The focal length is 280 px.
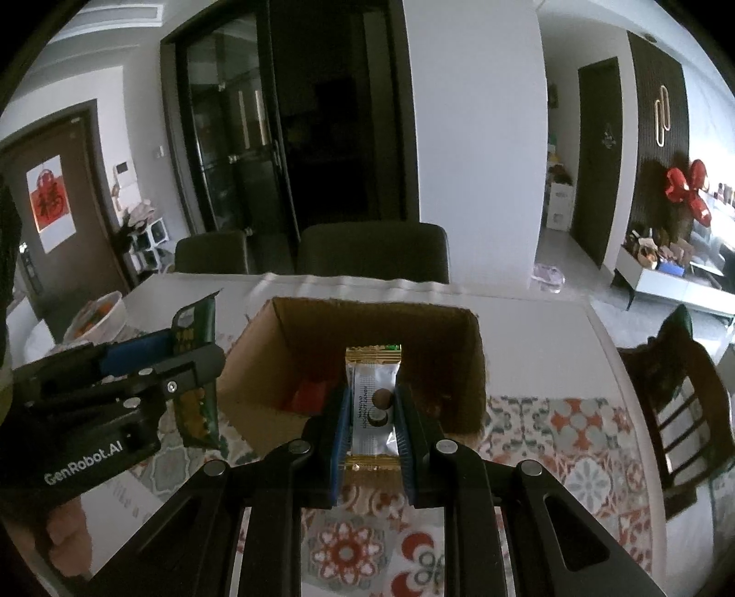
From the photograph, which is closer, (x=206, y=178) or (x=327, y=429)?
(x=327, y=429)

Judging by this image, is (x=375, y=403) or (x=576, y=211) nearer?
(x=375, y=403)

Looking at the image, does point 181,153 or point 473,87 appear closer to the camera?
point 473,87

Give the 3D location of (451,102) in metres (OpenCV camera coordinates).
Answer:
(0.336, -0.906, 0.912)

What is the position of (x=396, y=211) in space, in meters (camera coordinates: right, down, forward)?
(0.130, -0.564, 1.450)

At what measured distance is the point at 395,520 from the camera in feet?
0.80

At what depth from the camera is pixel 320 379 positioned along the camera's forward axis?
39.0cm

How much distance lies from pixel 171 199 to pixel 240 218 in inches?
23.55

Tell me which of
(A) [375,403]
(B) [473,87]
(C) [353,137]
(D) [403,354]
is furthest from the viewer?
(C) [353,137]

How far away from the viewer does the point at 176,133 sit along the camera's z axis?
4.061ft

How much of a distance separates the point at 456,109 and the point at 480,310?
0.97m

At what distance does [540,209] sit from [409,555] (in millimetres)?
1385

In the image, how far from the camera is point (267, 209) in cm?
158.3

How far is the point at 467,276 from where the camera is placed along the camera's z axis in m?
1.42

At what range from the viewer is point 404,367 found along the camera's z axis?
33.8 cm

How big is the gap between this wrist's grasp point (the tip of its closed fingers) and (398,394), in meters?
0.02

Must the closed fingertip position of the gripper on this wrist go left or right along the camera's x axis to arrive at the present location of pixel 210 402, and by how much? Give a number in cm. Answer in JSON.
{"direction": "left", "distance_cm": 9.2}

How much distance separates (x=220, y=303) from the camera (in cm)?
63.2

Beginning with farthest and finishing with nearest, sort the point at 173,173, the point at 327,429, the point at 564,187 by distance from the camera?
the point at 564,187 > the point at 173,173 > the point at 327,429

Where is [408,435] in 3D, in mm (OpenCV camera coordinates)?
(12, 39, 87)

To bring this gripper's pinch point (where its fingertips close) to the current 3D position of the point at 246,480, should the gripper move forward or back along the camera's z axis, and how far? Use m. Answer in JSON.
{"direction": "back", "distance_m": 0.064}

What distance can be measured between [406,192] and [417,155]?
7.36 inches

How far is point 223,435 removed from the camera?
339mm

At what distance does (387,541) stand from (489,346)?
332mm

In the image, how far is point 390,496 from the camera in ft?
0.88

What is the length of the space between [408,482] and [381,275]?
61.0 centimetres

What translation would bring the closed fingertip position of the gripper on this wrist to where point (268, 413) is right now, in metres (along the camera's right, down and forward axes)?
(-0.081, 0.038, 0.069)
